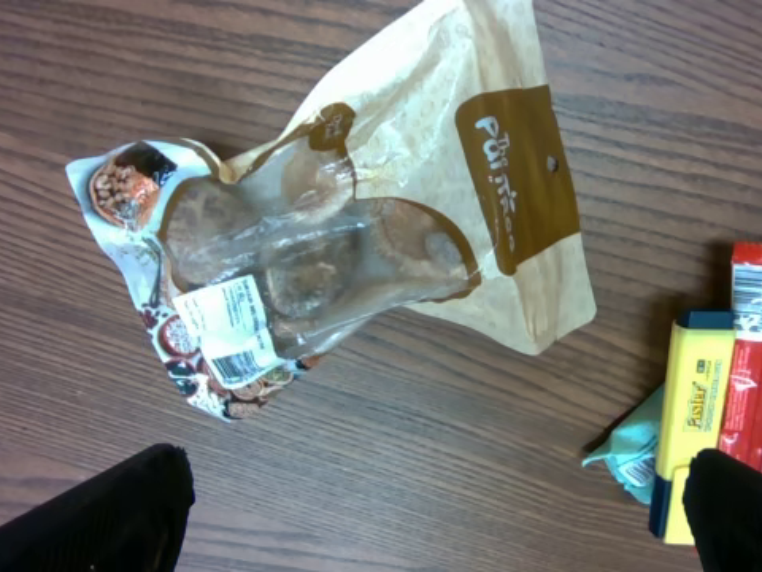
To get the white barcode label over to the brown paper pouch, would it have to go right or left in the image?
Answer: right
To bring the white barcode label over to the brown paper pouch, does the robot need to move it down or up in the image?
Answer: up
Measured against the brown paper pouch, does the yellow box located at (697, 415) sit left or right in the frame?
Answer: right
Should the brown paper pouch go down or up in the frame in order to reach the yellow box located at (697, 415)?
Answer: down
